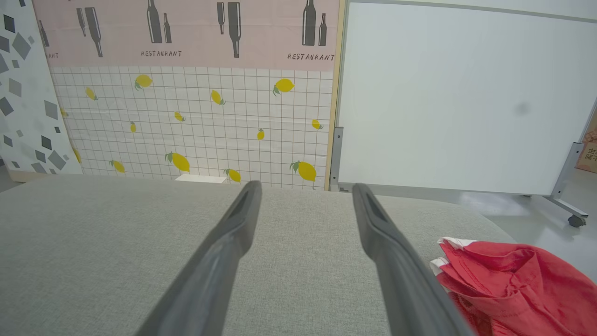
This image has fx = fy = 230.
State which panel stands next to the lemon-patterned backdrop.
A white board stands next to the lemon-patterned backdrop.
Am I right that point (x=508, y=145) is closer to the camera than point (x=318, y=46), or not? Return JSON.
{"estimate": false}
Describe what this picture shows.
Two gripper fingers reach over a grey table with a crumpled red cloth on it, in front of a backdrop with lemon and bottle patterns and a white board.
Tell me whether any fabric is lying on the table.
Yes, there is.
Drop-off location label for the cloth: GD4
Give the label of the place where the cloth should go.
GD4
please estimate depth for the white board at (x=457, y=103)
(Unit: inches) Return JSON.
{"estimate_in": 38.1}
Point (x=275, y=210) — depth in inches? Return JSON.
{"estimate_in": 16.4}
